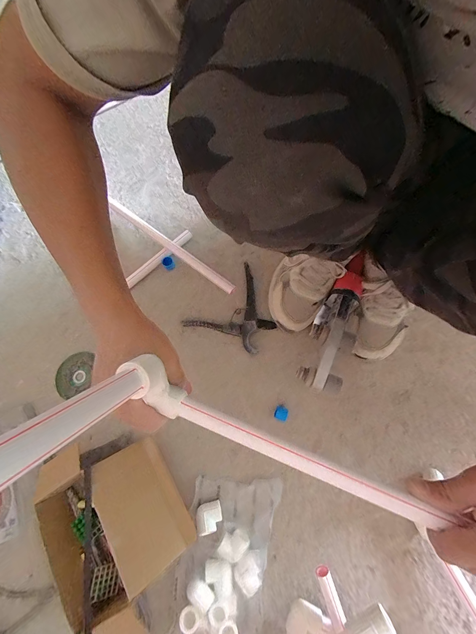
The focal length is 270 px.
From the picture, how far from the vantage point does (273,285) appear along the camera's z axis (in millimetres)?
534

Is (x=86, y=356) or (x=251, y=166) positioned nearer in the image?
(x=251, y=166)

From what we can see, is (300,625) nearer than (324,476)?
No

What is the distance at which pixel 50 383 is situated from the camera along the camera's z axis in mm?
527

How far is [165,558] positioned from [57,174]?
1.672 feet

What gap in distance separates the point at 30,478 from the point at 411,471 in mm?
662

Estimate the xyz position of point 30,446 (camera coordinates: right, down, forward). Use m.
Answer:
(-0.093, 0.058, 0.122)

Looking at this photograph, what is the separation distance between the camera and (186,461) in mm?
499

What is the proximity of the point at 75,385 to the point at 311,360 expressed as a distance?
461 millimetres

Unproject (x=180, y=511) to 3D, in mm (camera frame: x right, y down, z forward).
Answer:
(-95, 320, 449)

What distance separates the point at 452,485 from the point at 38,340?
67.1 centimetres

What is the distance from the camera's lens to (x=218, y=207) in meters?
0.16

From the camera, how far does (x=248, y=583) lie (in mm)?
421

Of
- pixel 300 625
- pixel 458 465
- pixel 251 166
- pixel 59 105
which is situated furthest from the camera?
pixel 458 465

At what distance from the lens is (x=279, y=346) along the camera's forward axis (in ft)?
1.79

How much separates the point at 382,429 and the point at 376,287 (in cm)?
25.9

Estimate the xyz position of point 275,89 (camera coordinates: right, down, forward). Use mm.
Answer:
(15, -93, 111)

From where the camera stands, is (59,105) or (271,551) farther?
(271,551)

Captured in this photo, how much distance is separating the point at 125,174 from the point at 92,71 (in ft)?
1.72

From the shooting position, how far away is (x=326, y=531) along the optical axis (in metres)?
0.47

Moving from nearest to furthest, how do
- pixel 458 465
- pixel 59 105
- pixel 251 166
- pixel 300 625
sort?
pixel 251 166
pixel 59 105
pixel 300 625
pixel 458 465

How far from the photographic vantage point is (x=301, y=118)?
117 millimetres

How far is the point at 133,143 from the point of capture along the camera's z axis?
66.9 centimetres
